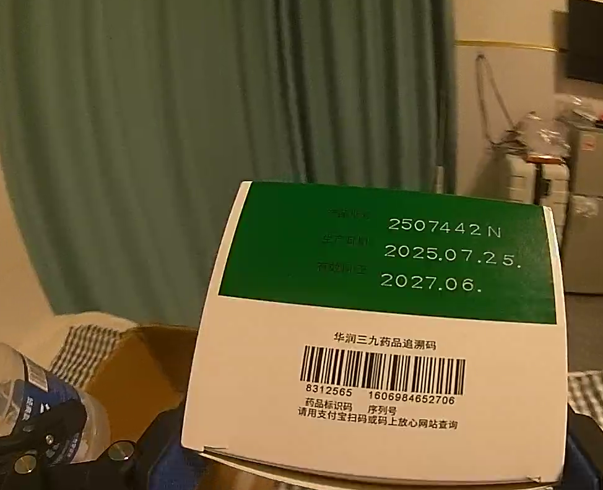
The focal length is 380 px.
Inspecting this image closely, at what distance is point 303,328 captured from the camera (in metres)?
0.089

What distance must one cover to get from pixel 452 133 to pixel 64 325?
178.4 cm

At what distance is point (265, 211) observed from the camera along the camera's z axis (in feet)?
0.345

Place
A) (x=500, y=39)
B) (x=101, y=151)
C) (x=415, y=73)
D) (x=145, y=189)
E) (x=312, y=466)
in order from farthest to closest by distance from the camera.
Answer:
(x=415, y=73) → (x=500, y=39) → (x=145, y=189) → (x=101, y=151) → (x=312, y=466)

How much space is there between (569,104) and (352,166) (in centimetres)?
119.5

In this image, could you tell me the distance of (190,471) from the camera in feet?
0.281

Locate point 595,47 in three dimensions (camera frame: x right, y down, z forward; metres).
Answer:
(1.267, -0.947, 1.178)

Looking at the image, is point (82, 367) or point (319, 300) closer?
point (319, 300)

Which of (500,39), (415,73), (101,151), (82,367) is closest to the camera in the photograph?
(82,367)

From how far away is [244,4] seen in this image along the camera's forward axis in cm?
154.8

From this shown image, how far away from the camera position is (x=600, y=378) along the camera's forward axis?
0.394 meters

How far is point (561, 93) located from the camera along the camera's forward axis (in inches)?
55.26

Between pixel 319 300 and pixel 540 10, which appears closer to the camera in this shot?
pixel 319 300

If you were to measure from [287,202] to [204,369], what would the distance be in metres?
0.049

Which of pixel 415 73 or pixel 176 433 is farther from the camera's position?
pixel 415 73

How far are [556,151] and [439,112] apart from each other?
65.8 centimetres

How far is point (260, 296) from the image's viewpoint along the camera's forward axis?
0.094 meters

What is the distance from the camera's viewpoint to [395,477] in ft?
0.229

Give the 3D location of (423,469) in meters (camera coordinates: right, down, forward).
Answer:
(0.025, 0.049, 0.069)

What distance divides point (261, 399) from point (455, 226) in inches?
2.55

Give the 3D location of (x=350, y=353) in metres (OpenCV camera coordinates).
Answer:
(0.011, 0.025, 0.084)

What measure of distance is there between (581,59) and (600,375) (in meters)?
1.581

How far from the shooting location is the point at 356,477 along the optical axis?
0.237 ft
